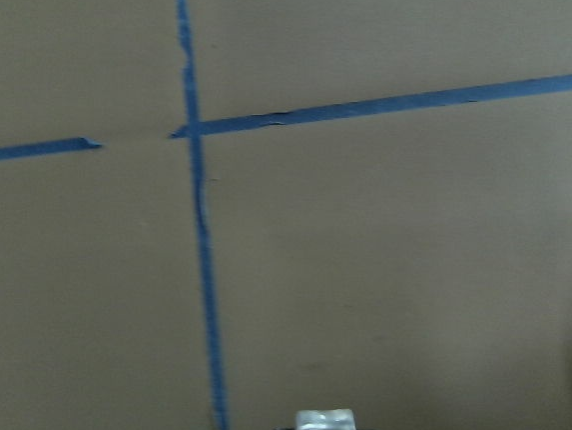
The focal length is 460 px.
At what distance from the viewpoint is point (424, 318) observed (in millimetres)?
307

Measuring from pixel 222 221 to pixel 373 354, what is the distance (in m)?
0.14

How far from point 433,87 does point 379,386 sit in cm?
20.3

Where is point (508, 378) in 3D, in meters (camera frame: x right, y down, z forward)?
(0.143, 0.105, 0.297)

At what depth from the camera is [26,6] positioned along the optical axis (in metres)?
0.36

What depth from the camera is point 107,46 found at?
0.35m

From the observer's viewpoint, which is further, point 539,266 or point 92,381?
point 92,381

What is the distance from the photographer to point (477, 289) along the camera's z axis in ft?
0.99

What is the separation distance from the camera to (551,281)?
0.29 m

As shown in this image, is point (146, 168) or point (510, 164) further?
point (146, 168)

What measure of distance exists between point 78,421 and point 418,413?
0.25m

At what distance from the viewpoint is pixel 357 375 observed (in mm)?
314

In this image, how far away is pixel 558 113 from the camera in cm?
29.3

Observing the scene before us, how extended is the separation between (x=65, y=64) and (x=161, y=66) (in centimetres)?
7.9

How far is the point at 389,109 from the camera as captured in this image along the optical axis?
1.021ft

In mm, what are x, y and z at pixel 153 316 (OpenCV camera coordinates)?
(-97, 74, 339)

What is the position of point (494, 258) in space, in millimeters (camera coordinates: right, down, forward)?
(135, 28, 299)

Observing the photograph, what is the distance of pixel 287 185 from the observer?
0.32 m

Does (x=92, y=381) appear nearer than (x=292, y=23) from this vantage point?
No

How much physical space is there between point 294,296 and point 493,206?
14.4 cm

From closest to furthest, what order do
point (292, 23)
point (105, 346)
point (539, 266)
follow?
point (539, 266)
point (292, 23)
point (105, 346)

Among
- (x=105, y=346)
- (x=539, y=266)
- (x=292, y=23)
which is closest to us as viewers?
(x=539, y=266)

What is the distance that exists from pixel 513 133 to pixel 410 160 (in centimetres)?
6.7
